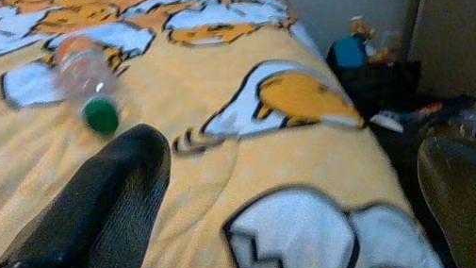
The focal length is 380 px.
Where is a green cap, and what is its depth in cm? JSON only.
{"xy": [101, 115], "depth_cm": 31.6}
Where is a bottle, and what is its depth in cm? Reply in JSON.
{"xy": [83, 69], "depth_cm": 37.5}
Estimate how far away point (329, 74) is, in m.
0.504
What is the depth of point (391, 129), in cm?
92.0
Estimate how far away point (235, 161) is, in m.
0.308
